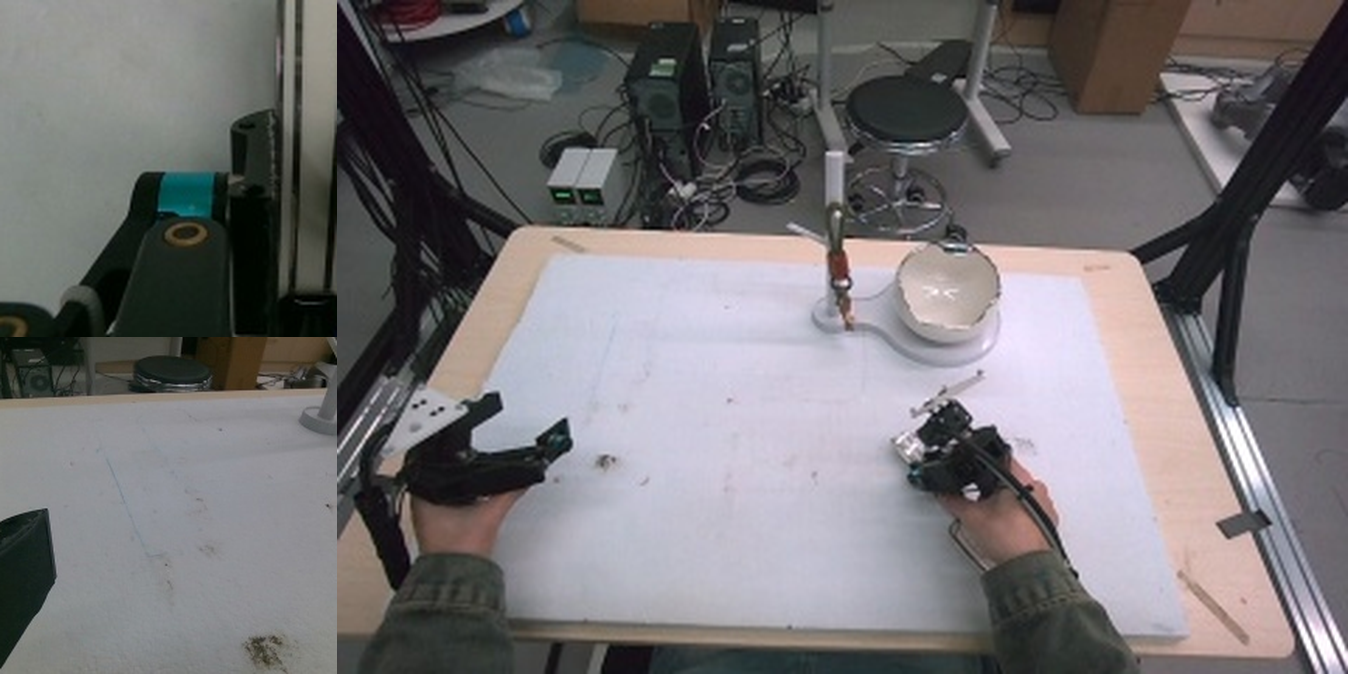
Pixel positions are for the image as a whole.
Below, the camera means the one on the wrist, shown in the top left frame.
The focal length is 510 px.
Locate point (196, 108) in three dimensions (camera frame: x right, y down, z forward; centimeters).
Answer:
(0.7, -1.4, 11.4)

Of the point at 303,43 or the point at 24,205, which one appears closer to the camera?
the point at 303,43

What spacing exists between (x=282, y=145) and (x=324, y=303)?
0.095 feet

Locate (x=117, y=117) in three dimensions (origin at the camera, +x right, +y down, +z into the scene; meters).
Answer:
(-0.011, -0.012, 0.118)

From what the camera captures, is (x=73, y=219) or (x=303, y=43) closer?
(x=303, y=43)

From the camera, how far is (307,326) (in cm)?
8.7

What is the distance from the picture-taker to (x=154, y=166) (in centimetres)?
11.5

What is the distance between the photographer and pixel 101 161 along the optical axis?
0.385 ft

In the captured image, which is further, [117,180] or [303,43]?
[117,180]

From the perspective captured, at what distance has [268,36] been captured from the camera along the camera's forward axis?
0.113 meters

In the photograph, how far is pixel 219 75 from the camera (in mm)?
114

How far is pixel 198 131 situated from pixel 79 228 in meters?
0.034

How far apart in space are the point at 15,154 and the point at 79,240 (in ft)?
0.081

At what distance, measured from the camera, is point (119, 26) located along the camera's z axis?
0.392 feet

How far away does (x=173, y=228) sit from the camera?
0.237ft

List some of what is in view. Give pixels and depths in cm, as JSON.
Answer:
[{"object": "white foam mat", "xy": [5, 31], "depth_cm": 12.5}]

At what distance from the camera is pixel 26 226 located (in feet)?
0.391
